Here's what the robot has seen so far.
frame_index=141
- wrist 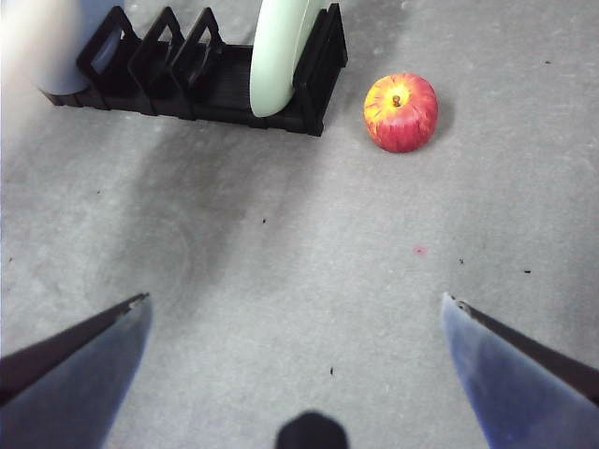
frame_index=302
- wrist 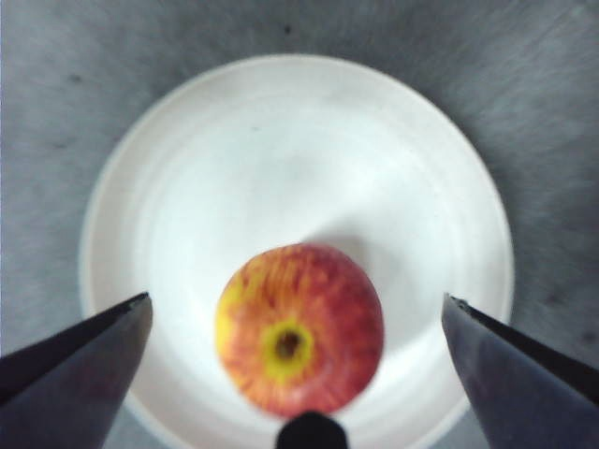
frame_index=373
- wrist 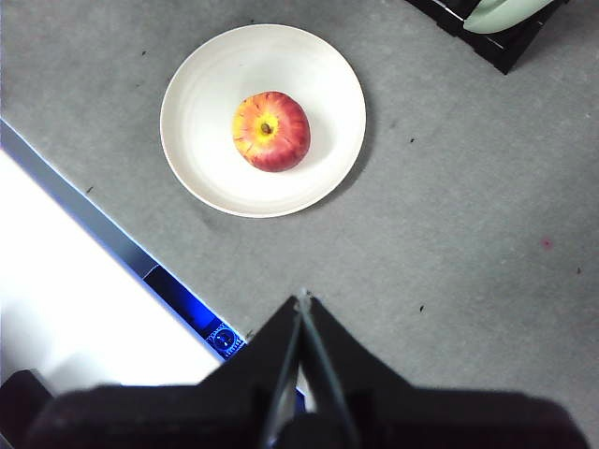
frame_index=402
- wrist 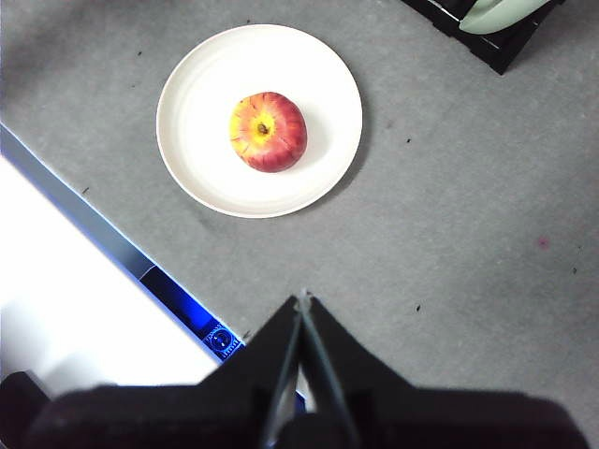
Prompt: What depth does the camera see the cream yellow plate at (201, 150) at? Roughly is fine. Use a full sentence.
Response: The depth of the cream yellow plate at (201, 150) is 42 cm.

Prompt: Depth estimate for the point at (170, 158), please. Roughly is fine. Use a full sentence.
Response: The camera is separated from the point at (170, 158) by 41 cm.

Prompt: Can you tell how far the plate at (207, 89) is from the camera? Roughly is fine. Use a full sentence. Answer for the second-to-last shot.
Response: The scene depth at the plate at (207, 89) is 44 cm.

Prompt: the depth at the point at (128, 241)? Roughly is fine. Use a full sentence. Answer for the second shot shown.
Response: The z-distance from the camera to the point at (128, 241) is 22 cm.

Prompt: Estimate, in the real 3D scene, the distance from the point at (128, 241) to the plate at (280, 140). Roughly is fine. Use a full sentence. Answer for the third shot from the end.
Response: The point at (128, 241) and the plate at (280, 140) are 9 cm apart.

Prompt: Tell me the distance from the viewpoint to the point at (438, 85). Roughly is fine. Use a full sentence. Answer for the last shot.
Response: The z-distance from the camera to the point at (438, 85) is 43 cm.

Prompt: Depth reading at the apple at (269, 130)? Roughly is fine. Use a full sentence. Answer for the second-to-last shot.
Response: The camera is separated from the apple at (269, 130) by 37 cm.

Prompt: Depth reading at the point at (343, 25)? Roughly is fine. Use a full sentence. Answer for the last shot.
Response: The range from the camera to the point at (343, 25) is 45 cm.

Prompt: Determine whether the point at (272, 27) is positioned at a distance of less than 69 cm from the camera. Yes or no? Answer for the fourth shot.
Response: Yes.

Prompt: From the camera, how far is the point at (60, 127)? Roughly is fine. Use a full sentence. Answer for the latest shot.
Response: The distance between the camera and the point at (60, 127) comes out to 44 cm.

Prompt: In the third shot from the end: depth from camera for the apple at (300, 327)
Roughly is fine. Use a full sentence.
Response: The distance from the camera to the apple at (300, 327) is 16 cm.

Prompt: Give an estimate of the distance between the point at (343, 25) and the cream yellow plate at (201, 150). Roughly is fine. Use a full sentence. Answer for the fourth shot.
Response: A string stretched from the point at (343, 25) to the cream yellow plate at (201, 150) would measure 20 cm.

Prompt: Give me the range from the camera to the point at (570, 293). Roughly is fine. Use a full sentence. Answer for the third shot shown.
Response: In camera coordinates, the point at (570, 293) has a depth of 39 cm.

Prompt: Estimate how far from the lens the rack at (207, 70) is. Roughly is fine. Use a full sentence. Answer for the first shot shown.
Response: Along the camera's viewing axis, the rack at (207, 70) is 54 cm out.

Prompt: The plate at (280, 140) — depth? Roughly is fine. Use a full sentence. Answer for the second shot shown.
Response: The range from the camera to the plate at (280, 140) is 22 cm.

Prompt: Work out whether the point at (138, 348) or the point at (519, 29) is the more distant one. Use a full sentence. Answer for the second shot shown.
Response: Ranking the point at (138, 348) and the point at (519, 29) by depth, the farther comes out as the point at (519, 29).

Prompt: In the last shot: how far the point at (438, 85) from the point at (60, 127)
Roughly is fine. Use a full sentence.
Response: The real-world distance between the point at (438, 85) and the point at (60, 127) is approximately 39 cm.

